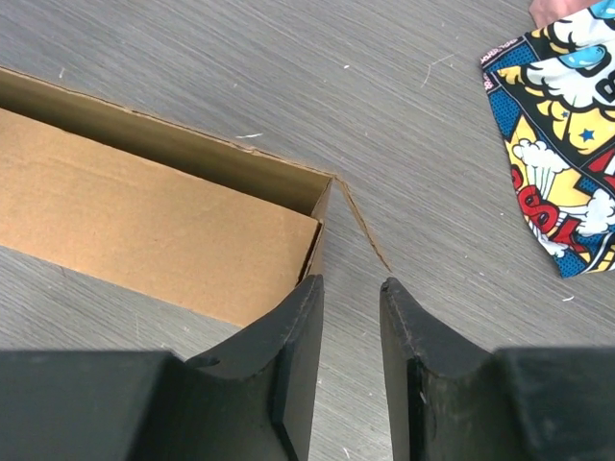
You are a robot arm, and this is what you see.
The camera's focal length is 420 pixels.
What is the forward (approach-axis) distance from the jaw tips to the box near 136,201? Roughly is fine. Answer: 5 centimeters forward.
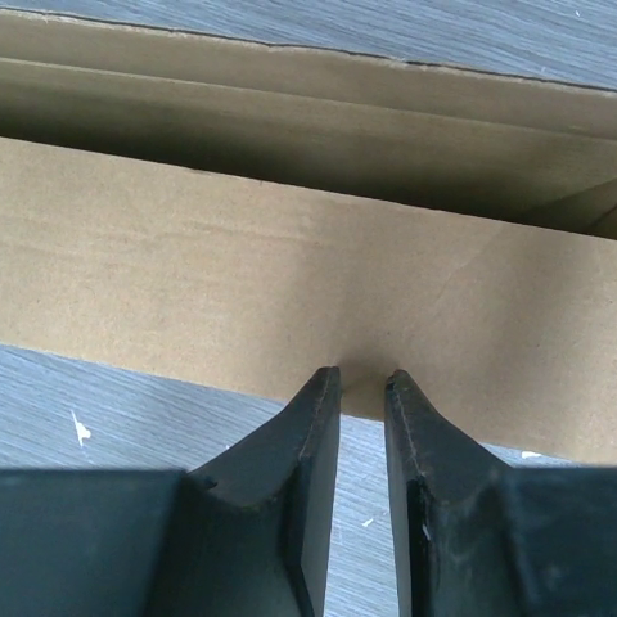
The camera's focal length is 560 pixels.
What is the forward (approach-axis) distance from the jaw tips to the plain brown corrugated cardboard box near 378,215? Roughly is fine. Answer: 3 centimeters forward.
